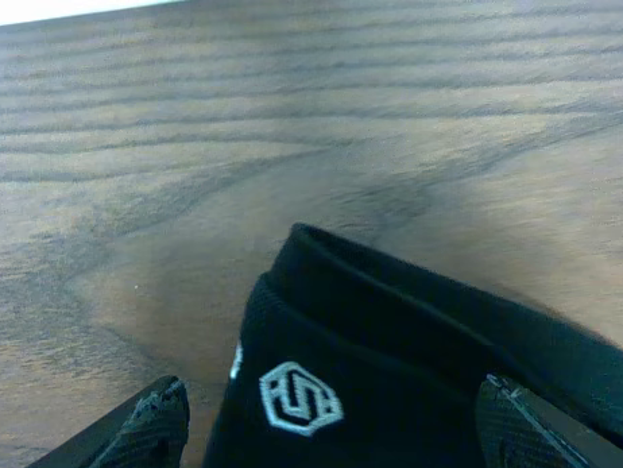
fingertips to the compactly black T-shirt @ 376,341	20 mm
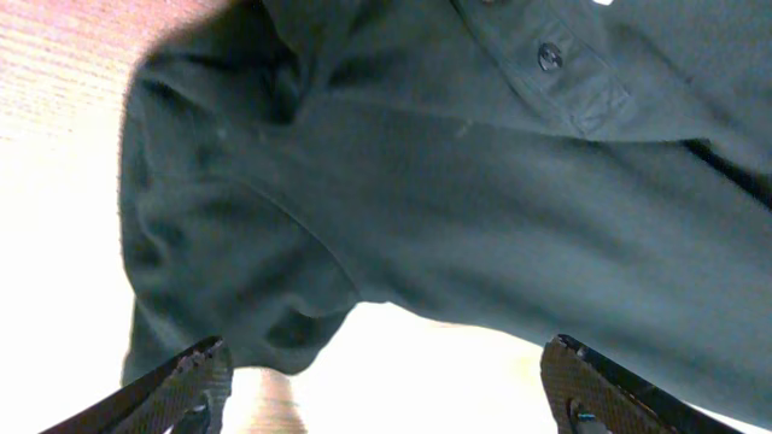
fingertips to the cloth @ 484,163	141 mm
